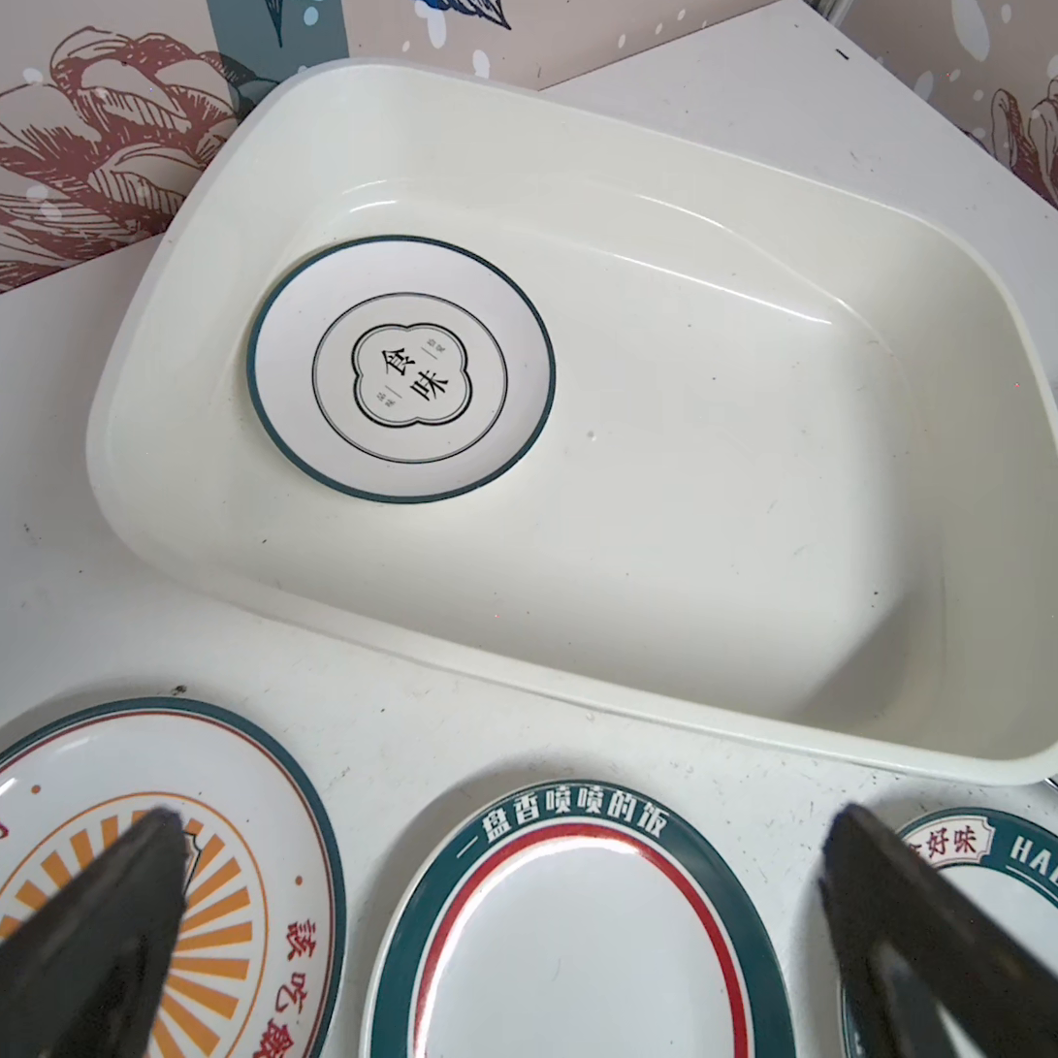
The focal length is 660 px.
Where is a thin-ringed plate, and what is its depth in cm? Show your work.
Position in the image: (575, 939)
Edges: (394, 918), (758, 918)
Size in the image = 758 - 394 = 364 px
True size: about 16.2 cm
Distance = focal length * true size / size in the image = 660 * 16.2 / 364 = 29.4 cm
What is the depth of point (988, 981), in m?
0.065
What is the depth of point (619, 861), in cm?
30.2
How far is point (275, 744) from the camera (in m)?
0.292
